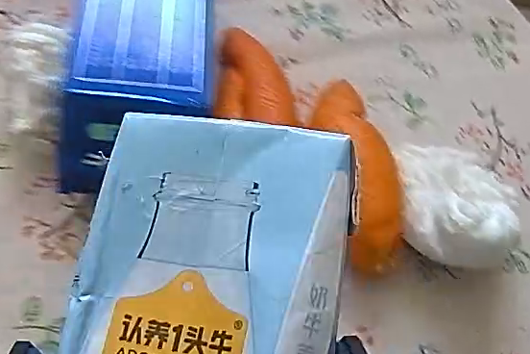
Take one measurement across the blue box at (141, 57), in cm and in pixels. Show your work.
True span ≈ 6.0 cm
Edges: (63, 54), (214, 61)
Span in pixels = √((214 - 63)² + (61 - 54)²) = 151 px
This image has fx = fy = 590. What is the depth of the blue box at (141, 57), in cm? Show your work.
Distance = focal length · true span / span in pixels = 590 · 6.0 / 151 = 23.4 cm
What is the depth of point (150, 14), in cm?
23.6
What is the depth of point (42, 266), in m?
0.227
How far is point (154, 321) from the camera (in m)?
0.105
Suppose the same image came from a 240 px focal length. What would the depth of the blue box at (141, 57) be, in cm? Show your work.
Distance = focal length · true span / span in pixels = 240 · 6.0 / 151 = 9.5 cm
